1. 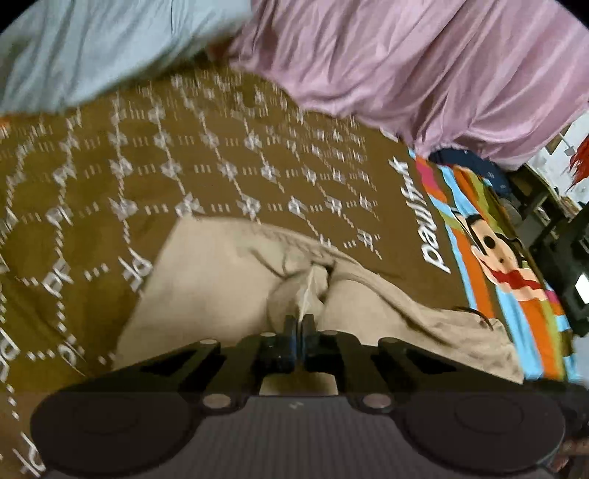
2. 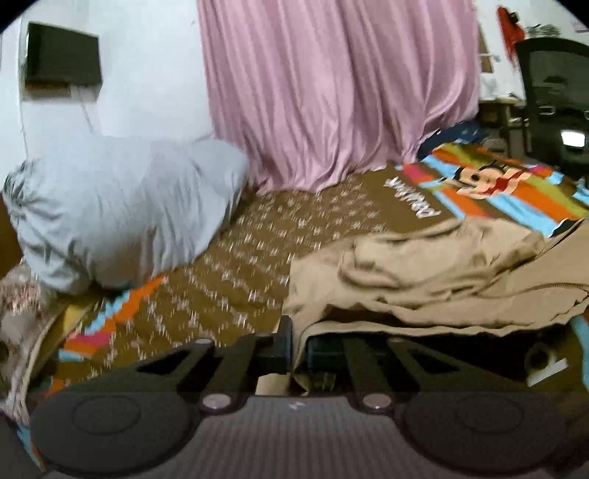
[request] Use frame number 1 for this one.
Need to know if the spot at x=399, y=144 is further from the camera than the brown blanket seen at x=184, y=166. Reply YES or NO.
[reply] YES
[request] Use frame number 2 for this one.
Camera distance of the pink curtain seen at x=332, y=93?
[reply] 114.7 centimeters
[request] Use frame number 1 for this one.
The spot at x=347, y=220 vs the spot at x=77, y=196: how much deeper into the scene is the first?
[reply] 18.7 centimeters
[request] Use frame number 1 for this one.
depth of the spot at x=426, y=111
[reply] 98.0 centimeters
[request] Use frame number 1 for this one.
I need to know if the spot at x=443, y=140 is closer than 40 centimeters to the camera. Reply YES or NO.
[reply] NO
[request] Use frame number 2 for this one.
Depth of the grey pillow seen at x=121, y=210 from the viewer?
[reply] 60.8 centimeters
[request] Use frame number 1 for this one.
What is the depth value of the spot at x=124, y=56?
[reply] 31.6 centimeters
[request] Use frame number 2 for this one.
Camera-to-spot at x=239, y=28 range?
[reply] 105.8 centimeters
